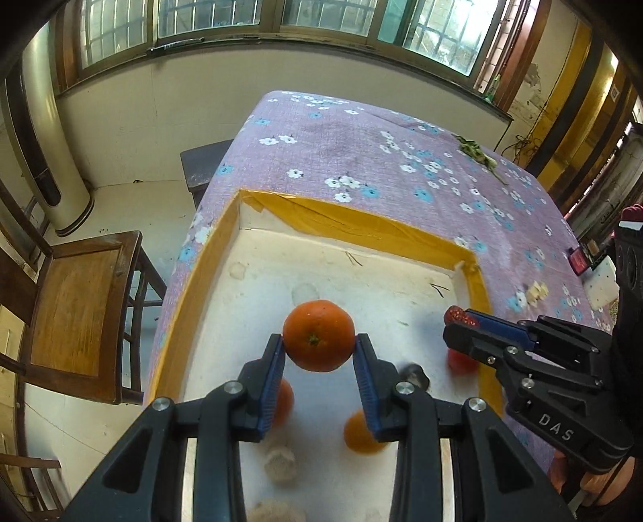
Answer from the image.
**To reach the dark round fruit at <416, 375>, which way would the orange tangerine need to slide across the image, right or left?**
right

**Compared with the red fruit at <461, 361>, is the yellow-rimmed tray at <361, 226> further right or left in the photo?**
left

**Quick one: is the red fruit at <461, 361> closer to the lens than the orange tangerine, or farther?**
farther

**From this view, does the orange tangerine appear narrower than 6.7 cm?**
Yes.

